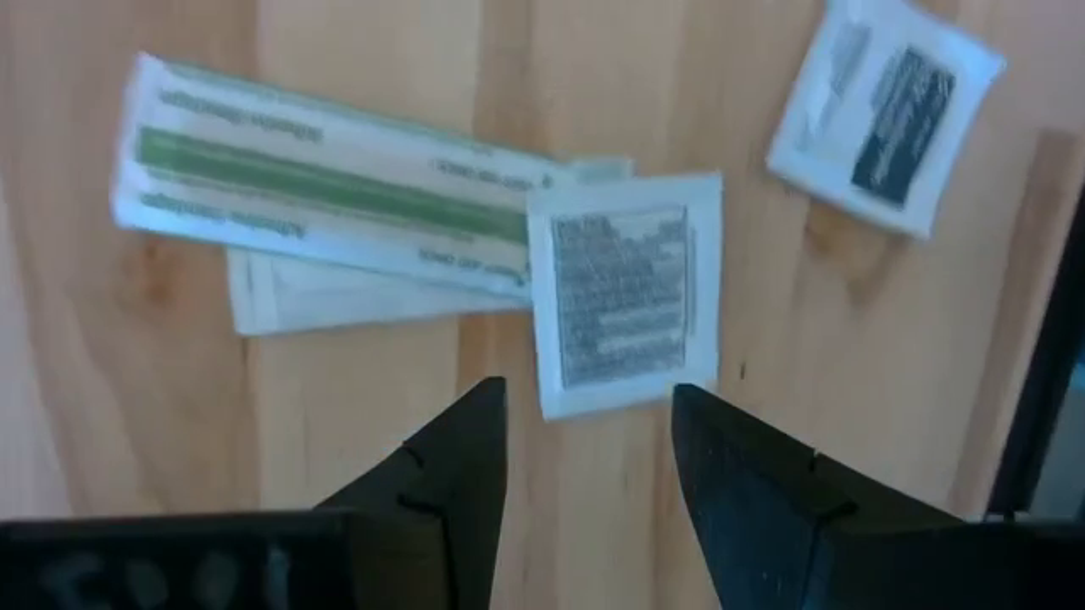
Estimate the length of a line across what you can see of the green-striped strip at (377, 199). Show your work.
Real size ≈ 7.8 cm
Edge pixels: (138, 144), (524, 233)
Size in the image = √((524 − 138)² + (233 − 144)²) = 396 px
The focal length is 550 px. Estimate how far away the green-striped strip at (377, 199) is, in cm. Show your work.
Depth = focal length × real size / size in the image = 550 × 7.8 / 396 = 10.8 cm
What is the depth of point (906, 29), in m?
0.138
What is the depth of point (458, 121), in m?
0.118
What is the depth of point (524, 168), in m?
0.124
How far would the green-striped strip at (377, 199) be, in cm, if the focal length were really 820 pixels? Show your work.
Depth = focal length × real size / size in the image = 820 × 7.8 / 396 = 16.2 cm
